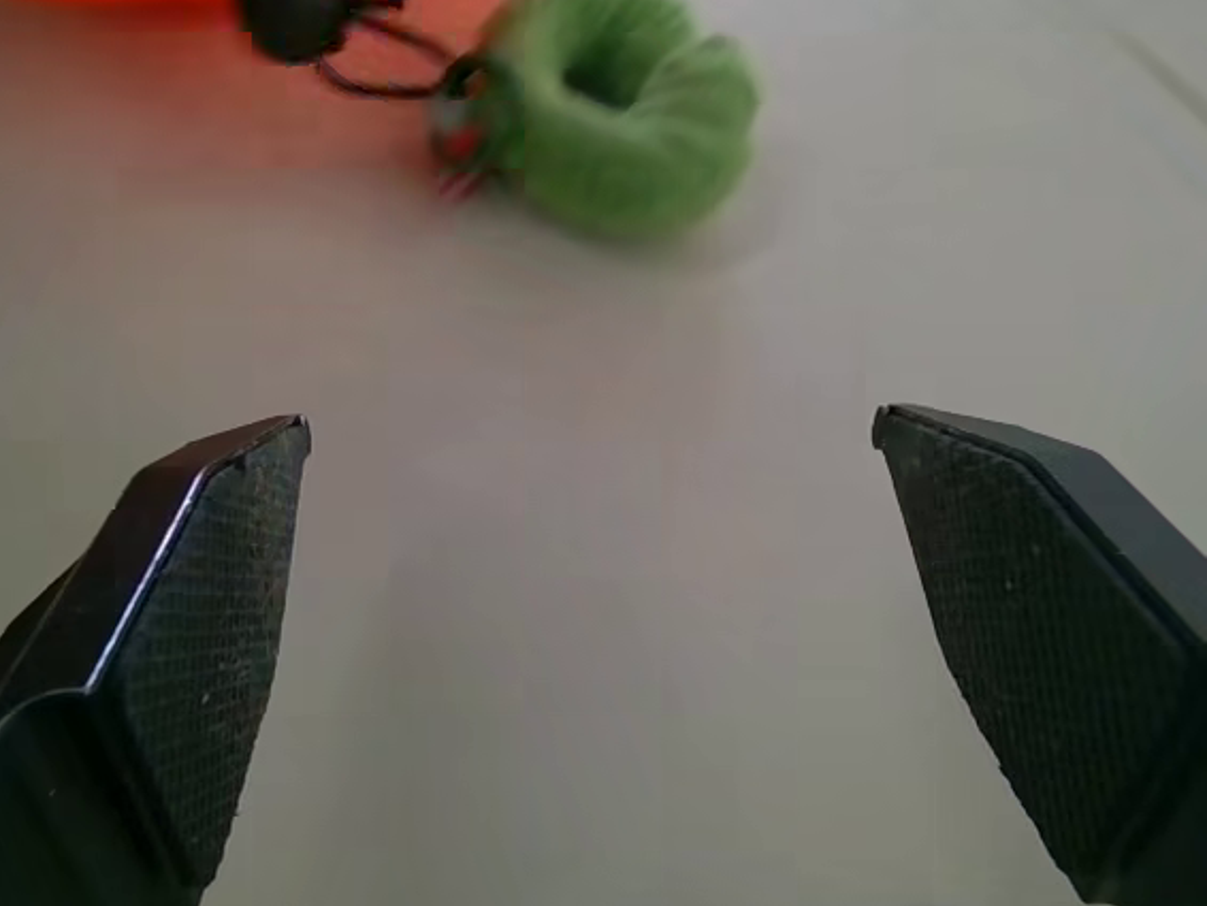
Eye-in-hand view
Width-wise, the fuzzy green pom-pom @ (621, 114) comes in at 6.0 cm.
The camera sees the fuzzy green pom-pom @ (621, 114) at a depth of 17.0 cm.
